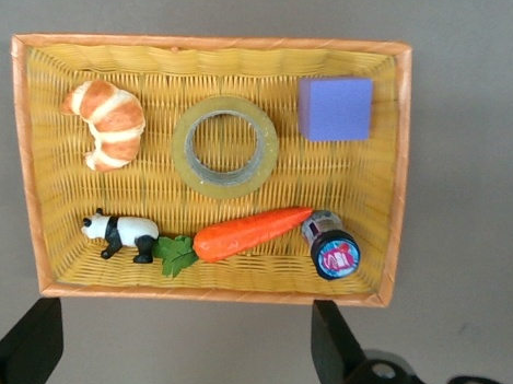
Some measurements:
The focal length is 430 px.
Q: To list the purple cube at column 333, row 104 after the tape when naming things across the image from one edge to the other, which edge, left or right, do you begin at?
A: left
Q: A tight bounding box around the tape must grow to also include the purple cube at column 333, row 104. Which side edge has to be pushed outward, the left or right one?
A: right
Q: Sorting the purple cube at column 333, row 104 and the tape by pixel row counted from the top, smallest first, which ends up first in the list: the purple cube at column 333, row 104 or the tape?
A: the purple cube
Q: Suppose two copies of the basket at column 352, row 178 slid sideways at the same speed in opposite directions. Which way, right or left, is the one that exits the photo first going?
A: right
